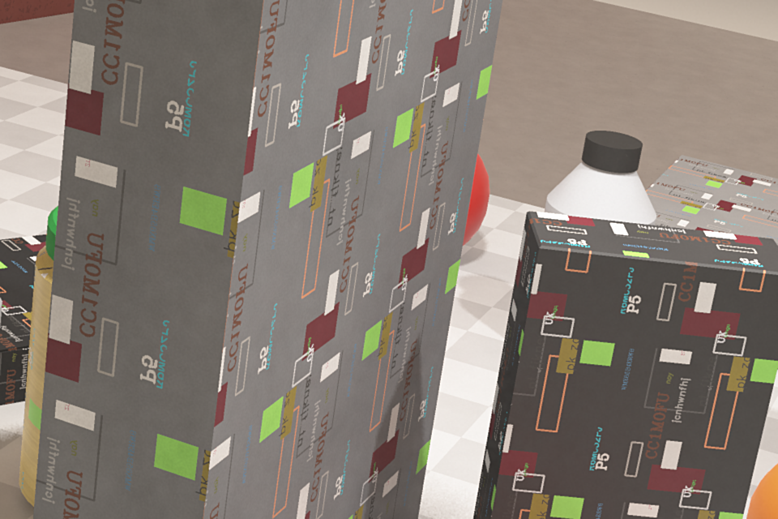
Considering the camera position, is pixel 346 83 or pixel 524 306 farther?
pixel 524 306

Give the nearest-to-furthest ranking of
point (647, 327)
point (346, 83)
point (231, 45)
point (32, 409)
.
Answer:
point (231, 45) < point (346, 83) < point (647, 327) < point (32, 409)

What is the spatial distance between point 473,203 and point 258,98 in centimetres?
56.2

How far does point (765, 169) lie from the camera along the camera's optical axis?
4.155m

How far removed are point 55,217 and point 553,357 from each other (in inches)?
8.50

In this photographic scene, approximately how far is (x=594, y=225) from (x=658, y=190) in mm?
443

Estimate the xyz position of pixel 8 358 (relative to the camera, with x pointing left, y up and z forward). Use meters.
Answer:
(0.175, -0.046, 0.869)

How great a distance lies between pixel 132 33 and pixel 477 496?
0.268 metres

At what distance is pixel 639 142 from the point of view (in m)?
0.987

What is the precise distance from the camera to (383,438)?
2.402 ft

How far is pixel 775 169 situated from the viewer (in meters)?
4.171

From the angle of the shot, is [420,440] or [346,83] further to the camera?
[420,440]

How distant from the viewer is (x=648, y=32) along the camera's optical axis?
522.9cm

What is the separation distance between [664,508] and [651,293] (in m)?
0.087

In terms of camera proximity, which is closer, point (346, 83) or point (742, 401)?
point (346, 83)

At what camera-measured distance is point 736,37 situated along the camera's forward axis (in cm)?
531.3

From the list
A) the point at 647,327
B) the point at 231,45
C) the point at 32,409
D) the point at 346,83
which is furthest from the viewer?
the point at 32,409

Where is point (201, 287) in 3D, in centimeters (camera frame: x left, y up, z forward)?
(5.6, -0.8, 56.3)

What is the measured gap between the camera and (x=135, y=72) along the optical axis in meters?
0.551

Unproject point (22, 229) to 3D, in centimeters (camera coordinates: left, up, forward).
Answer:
(21.0, 1.7, 108.3)

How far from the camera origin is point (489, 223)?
120.4 centimetres

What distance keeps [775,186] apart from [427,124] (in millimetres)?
528

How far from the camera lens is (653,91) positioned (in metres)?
4.646
